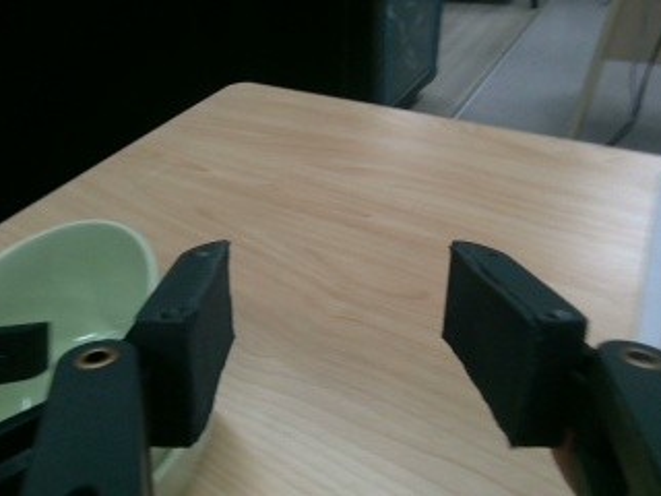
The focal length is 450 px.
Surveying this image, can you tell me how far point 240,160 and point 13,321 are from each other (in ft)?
0.923

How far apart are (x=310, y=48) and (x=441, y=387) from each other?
127.0cm

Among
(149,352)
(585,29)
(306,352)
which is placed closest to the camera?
(149,352)

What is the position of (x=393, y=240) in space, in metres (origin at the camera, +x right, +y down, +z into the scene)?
(0.048, -0.006, 0.349)

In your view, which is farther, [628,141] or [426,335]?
[628,141]

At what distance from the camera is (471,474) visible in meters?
0.222

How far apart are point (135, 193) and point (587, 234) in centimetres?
38.8

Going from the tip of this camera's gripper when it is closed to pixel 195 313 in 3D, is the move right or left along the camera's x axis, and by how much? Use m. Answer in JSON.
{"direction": "left", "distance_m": 0.024}

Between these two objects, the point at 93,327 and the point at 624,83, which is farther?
the point at 624,83

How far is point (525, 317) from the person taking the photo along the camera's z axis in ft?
0.235

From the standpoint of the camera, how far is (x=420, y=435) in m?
0.238

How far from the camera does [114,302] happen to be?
0.742ft

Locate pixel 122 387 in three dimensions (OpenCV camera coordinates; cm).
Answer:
(-2.8, 1.9, 5.8)

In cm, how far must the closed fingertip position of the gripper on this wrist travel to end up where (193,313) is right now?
4.8

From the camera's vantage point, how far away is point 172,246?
0.360 meters

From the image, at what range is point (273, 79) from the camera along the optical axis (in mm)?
1356

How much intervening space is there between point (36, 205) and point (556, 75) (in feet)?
7.089

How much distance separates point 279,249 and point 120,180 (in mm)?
205

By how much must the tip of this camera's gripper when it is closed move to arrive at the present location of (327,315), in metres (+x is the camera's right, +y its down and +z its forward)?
(-0.004, 0.038, 0.187)

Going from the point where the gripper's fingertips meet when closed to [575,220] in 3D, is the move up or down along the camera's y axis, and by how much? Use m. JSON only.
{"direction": "up", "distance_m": 0.028}

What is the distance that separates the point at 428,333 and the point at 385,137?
0.816 ft

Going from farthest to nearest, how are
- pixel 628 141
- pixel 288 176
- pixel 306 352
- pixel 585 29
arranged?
pixel 585 29
pixel 628 141
pixel 288 176
pixel 306 352

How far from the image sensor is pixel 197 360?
0.237ft

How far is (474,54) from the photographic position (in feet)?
7.388

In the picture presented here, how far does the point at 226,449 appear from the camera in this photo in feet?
0.776

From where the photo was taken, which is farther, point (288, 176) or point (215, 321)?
point (288, 176)

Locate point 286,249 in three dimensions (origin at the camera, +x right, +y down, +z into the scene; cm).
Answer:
(-3.5, 0.1, 35.0)
